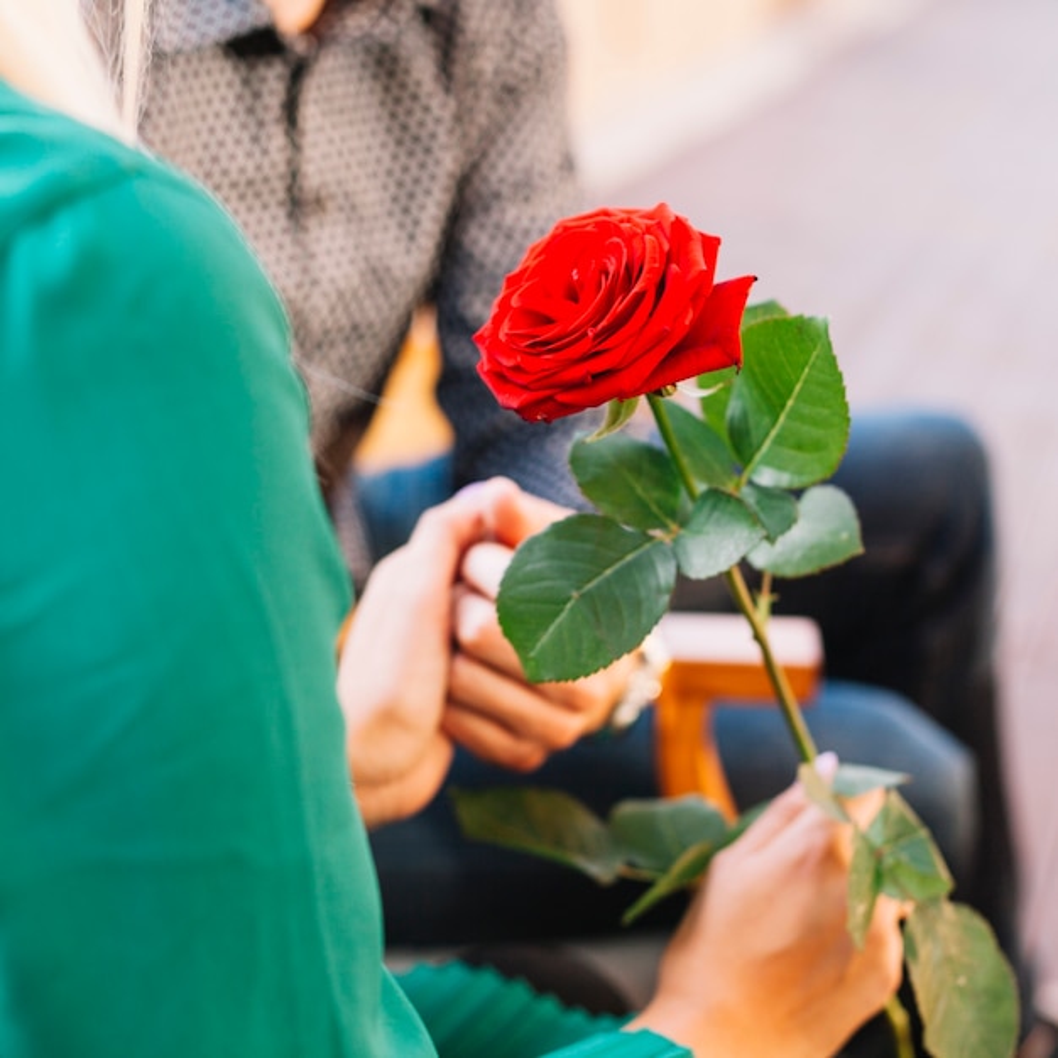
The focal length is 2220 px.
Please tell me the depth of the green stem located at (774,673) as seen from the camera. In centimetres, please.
I'd estimate 77.3cm.

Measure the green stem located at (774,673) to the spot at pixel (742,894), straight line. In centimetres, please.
Somewhere around 8.1cm.

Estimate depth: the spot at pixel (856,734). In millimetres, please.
Roughly 1010mm from the viewpoint.

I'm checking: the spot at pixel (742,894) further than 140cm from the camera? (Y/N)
N

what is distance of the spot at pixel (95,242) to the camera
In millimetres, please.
It's 591mm away.

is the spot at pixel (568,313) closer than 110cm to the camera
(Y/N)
Y

